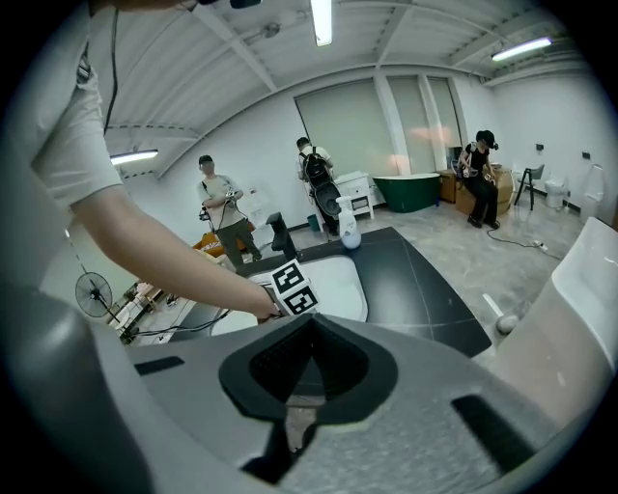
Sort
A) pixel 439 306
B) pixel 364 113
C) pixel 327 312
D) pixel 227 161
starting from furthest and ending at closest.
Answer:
pixel 227 161
pixel 364 113
pixel 327 312
pixel 439 306

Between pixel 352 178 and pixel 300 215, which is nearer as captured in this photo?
pixel 352 178

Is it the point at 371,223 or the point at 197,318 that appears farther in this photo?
the point at 371,223

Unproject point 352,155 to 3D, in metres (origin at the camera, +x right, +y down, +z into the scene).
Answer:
(0.800, -1.665, 2.532)

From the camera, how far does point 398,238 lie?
0.443 m

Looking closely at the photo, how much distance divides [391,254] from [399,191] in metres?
2.199

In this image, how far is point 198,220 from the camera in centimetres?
335.2

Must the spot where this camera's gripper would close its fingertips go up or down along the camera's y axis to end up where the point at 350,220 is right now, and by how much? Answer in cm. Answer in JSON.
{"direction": "up", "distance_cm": 11.8}

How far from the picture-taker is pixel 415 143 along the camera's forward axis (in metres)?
2.216

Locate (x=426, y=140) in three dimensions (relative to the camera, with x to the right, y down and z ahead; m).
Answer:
(2.343, -2.072, 2.148)

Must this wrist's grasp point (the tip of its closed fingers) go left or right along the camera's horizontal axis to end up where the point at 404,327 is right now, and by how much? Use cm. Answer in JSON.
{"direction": "right", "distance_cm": 17.0}

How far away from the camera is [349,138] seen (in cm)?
239.1

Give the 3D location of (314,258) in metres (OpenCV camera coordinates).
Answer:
(0.010, 0.060, 0.522)

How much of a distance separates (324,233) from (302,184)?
109.5 cm

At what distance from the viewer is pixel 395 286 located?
295 millimetres

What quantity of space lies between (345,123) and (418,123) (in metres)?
1.526

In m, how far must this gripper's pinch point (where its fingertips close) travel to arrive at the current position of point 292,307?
0.167

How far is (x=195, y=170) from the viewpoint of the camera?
274.9 cm

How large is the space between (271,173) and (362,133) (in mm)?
1943

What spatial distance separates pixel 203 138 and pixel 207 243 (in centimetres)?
251.3

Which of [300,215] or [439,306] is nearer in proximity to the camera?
[439,306]

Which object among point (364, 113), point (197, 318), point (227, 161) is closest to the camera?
point (197, 318)

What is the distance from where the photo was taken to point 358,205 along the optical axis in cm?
240.1

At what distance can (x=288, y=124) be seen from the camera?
7.599ft

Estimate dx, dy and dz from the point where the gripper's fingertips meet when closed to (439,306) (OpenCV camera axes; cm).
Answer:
(25.0, 7.0, 10.3)

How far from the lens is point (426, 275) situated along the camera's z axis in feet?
0.923

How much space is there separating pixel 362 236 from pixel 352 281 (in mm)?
217
